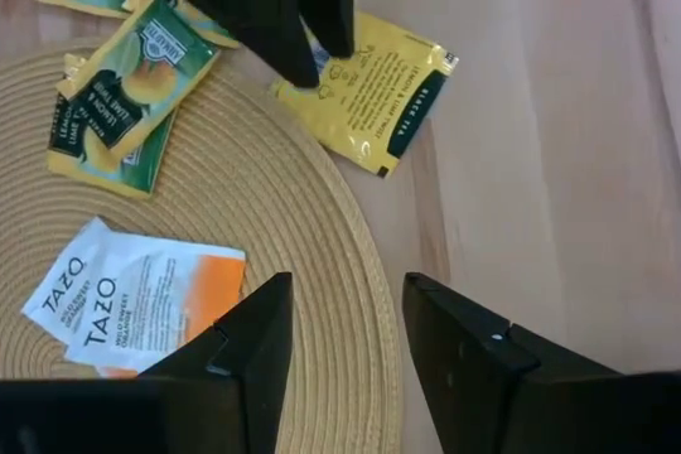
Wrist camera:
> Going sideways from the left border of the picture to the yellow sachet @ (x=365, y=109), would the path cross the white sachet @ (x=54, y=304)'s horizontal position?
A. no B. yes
B
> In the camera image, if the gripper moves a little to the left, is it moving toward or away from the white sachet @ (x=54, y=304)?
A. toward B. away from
A
